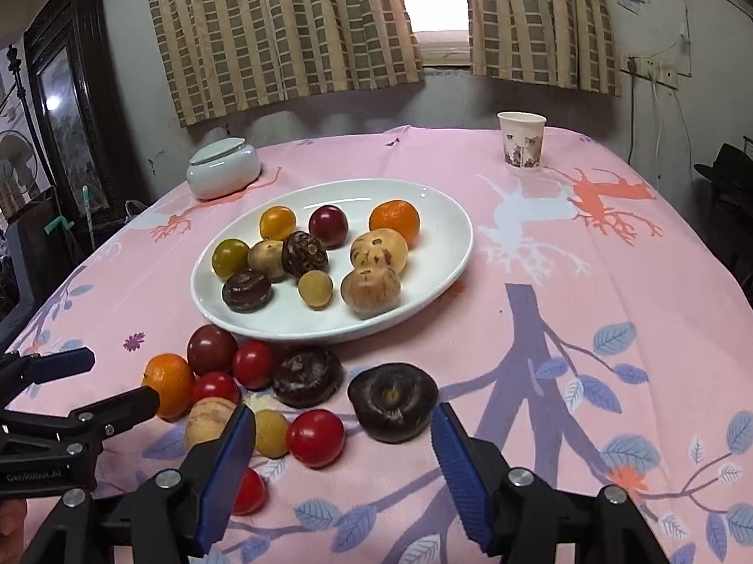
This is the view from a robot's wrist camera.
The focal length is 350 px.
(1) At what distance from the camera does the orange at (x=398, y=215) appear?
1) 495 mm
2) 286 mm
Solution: 2)
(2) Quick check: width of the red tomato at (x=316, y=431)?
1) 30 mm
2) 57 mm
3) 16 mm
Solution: 1)
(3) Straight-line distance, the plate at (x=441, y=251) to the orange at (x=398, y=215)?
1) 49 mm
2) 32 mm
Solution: 1)
